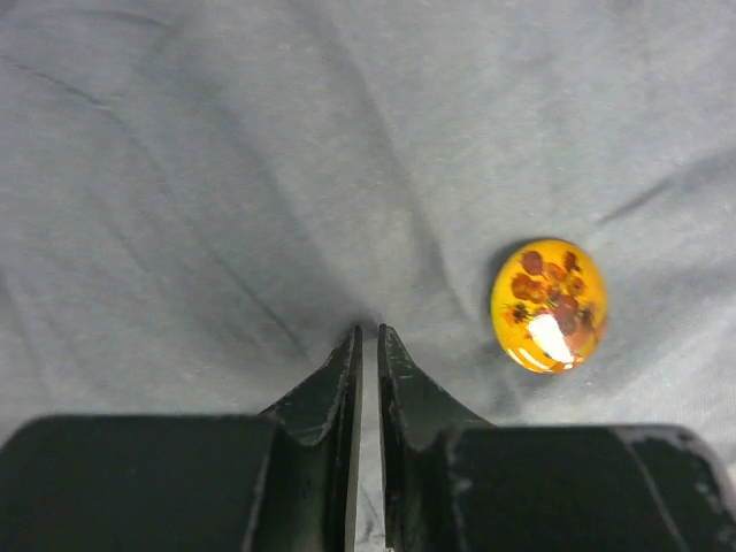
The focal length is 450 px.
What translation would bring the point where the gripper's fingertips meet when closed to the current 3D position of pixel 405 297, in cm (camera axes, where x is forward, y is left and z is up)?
(0.1, -1.2, 1.2)

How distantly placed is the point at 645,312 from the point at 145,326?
177 mm

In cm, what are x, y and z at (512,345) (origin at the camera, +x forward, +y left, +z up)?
(14.8, -4.5, -2.2)

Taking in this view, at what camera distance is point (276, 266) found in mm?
138

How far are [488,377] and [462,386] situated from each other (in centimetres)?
1.0

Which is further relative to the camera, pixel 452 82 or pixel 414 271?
pixel 414 271

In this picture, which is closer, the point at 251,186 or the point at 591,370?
the point at 251,186

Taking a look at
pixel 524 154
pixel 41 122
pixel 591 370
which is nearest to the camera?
pixel 41 122

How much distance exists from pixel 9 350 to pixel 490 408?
0.541 feet

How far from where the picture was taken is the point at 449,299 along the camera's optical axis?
154mm

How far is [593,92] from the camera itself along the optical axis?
0.435ft

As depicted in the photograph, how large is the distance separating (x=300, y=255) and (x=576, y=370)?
11.8 cm

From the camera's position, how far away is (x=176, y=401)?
15.3cm

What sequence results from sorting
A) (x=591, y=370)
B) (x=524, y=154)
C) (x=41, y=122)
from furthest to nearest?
(x=591, y=370)
(x=524, y=154)
(x=41, y=122)

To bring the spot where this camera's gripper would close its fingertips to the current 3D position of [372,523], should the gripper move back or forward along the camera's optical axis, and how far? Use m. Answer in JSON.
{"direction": "forward", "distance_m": 0.046}

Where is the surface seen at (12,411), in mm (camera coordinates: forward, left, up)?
(144, 117, -43)

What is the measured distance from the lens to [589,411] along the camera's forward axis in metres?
0.188

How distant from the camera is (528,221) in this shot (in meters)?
0.147

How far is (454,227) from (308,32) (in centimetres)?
6.9

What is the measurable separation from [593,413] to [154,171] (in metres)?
0.187

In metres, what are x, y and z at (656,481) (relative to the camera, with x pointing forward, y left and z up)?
(0.031, -0.020, -0.014)

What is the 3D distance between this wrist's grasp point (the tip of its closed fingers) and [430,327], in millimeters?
23

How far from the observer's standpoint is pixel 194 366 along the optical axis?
0.486 feet

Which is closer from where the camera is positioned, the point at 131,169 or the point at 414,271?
the point at 131,169

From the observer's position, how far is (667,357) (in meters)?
0.182

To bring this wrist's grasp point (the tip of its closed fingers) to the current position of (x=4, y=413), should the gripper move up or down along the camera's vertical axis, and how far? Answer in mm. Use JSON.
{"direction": "down", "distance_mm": 25}

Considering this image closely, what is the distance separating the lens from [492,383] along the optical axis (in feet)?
0.567
